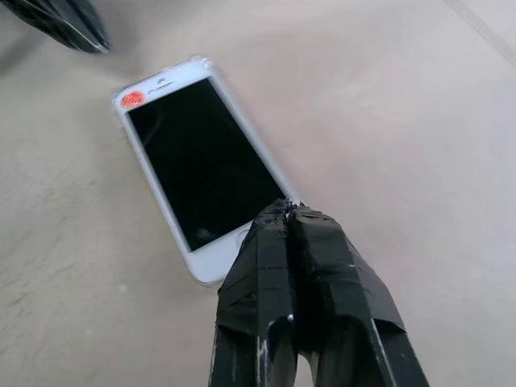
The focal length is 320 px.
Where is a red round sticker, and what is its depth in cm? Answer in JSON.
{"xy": [133, 98], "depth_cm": 16.4}
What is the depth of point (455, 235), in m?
0.132
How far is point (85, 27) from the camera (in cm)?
15.8
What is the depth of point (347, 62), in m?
0.165
